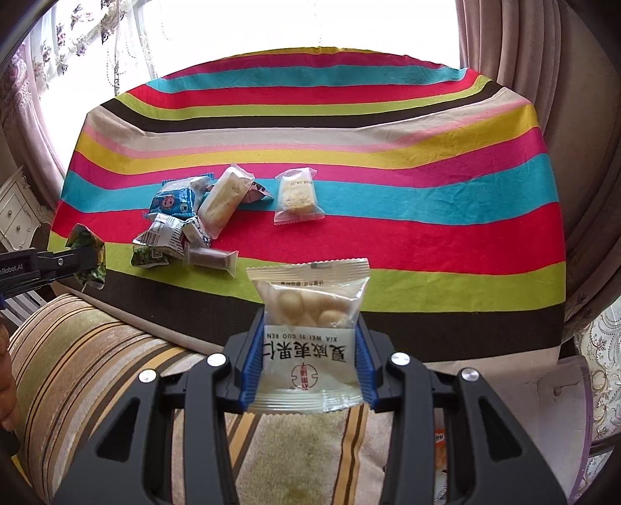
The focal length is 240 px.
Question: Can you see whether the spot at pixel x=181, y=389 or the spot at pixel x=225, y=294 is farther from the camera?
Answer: The spot at pixel x=225, y=294

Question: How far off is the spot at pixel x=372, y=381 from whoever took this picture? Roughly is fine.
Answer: 7 centimeters

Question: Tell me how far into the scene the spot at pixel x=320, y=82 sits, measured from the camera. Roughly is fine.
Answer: 45 centimeters

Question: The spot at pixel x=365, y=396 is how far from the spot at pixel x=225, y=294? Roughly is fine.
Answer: 16 centimeters

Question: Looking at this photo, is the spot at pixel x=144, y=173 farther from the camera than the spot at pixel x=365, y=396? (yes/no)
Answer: Yes

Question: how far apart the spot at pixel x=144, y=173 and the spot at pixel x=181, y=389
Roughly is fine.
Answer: 47 centimeters

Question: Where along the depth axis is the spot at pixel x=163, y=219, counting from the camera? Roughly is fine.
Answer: 22 centimeters

